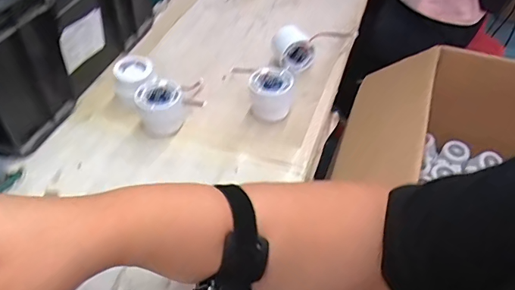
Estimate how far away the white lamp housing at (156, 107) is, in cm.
53.7
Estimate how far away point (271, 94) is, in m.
0.535
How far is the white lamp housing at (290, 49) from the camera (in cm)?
63.5
